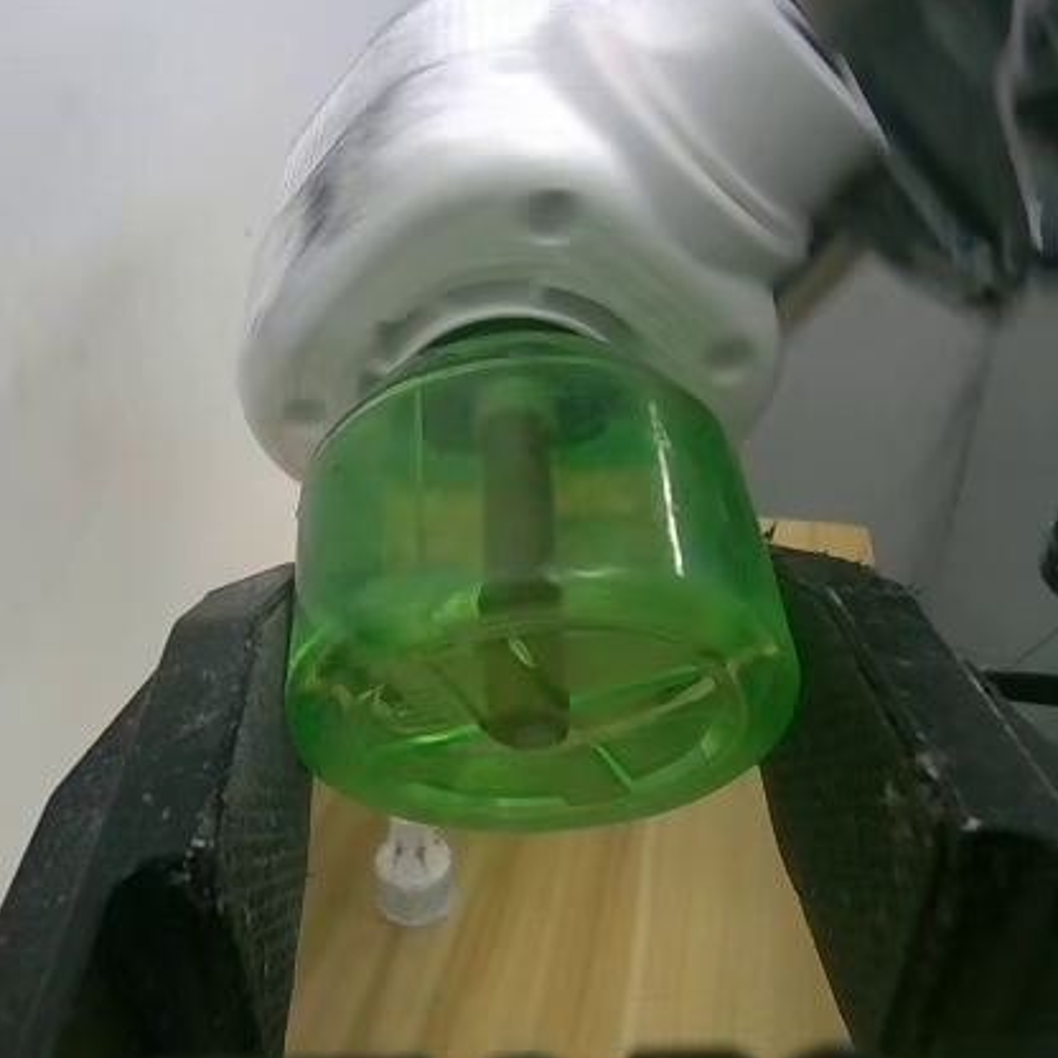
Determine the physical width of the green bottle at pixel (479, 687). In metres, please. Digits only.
0.038
